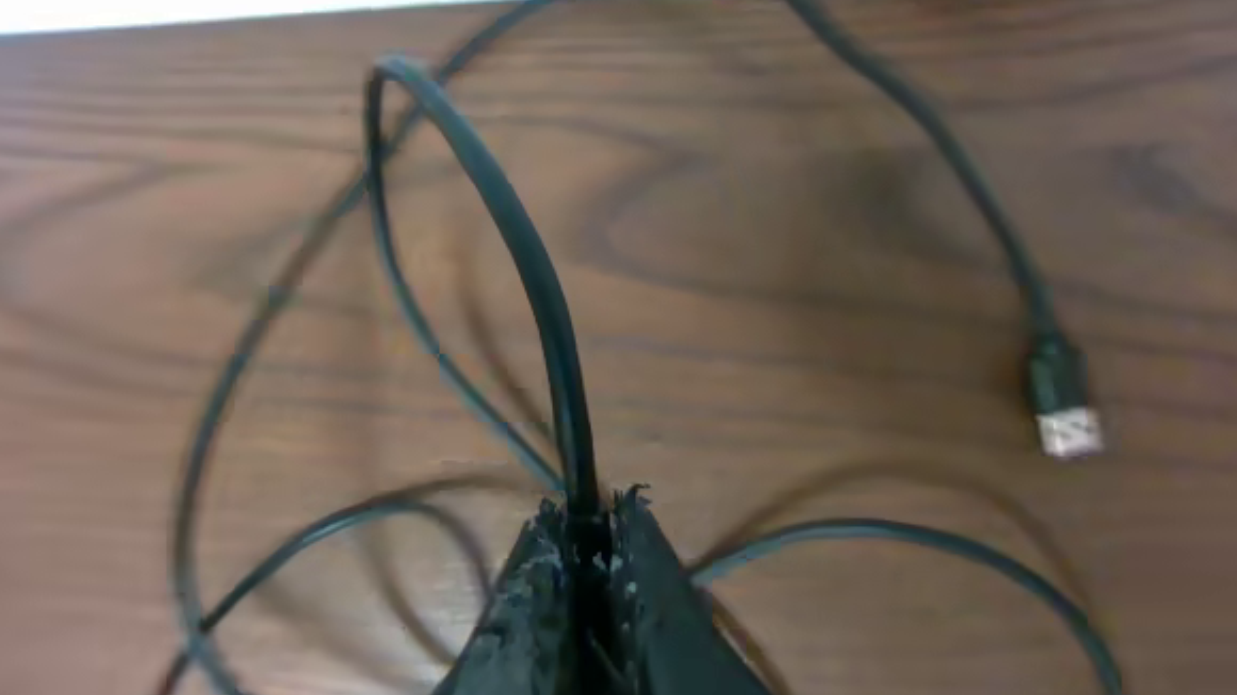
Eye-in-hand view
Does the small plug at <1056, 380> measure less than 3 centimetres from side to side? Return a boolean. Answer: True
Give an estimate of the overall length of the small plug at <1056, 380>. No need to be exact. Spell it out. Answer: Three centimetres
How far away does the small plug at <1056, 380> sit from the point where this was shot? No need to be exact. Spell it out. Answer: Nineteen centimetres
